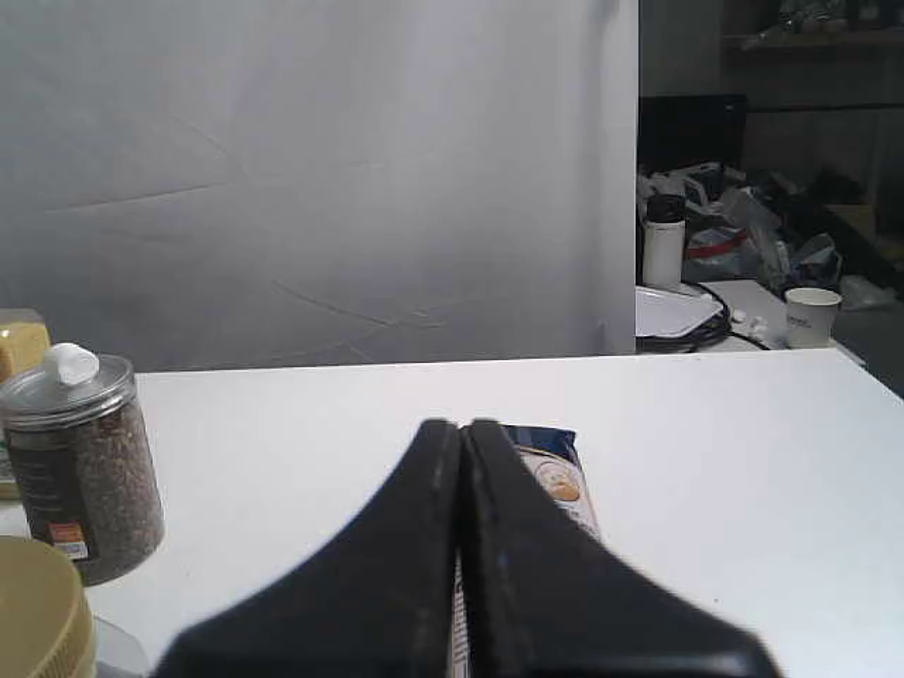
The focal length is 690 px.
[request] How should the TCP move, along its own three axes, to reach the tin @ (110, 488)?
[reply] 0.201 m left, 0.171 m down, 0.256 m forward.
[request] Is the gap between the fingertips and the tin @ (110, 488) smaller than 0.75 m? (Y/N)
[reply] Y.
